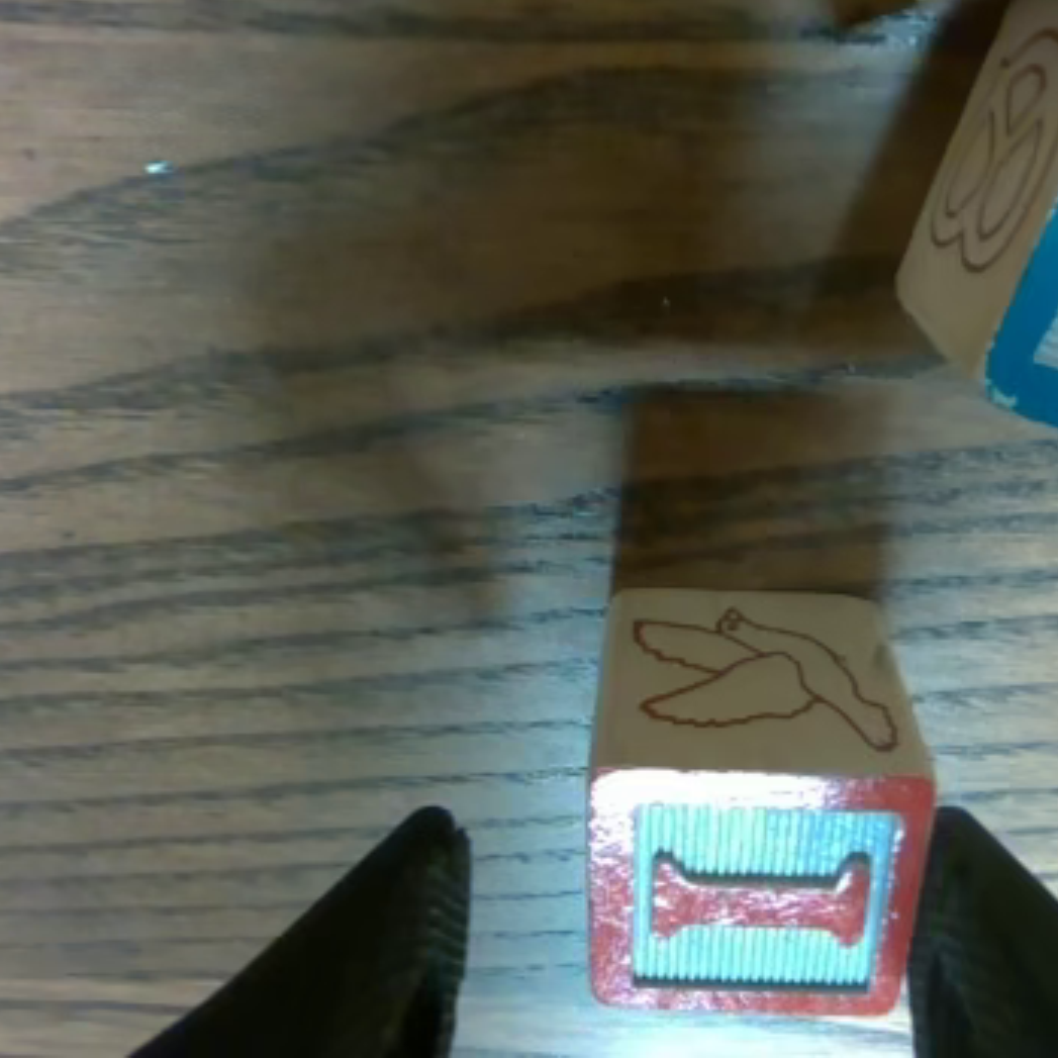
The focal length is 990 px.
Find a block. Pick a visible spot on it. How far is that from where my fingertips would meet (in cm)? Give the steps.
Where the fingertips would meet: pixel (663, 863), depth ≈ 9.5 cm
Block: pixel (762, 765), depth ≈ 8.5 cm
Ahead = object depth - fingertip depth = 8.5 - 9.5 = -1.0 cm
Right of the fingertips ≈ 0.9 cm
Down from the fingertips ≈ -1.2 cm
Straight-line distance = √(ahead² + right² + down²) = √((-1.0)² + 0.9² + (-1.2)²) = 1.8 cm
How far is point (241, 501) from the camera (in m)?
0.105
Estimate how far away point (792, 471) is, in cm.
10.3
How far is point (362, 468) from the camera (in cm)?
10.3
